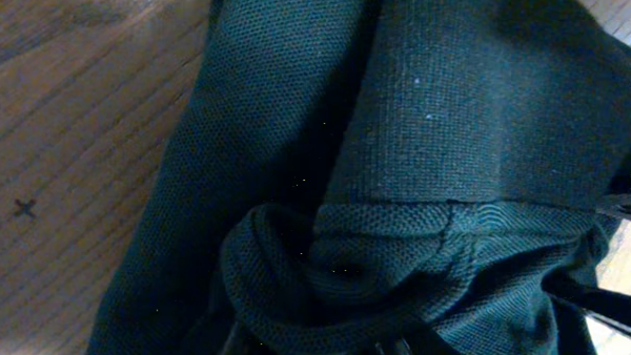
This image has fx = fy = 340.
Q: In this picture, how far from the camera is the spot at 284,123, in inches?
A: 3.3 inches
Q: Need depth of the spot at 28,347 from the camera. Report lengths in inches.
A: 3.6 inches
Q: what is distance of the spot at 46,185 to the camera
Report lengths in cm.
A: 8.8 centimeters
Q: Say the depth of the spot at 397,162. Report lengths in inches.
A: 2.8 inches
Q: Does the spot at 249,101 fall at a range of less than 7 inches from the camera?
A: yes
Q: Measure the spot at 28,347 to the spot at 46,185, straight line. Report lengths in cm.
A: 4.6 centimeters
